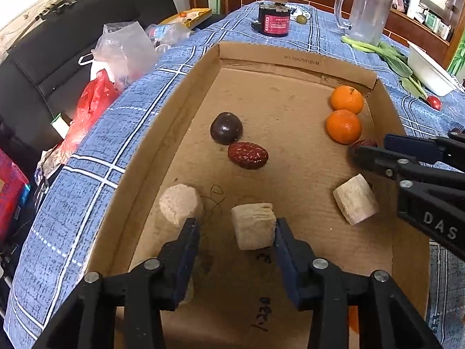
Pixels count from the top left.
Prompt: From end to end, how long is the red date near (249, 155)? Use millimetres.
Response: 30mm

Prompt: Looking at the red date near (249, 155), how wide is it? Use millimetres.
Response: 20mm

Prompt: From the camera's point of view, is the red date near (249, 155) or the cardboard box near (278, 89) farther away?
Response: the cardboard box

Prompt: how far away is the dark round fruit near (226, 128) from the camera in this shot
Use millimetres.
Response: 164mm

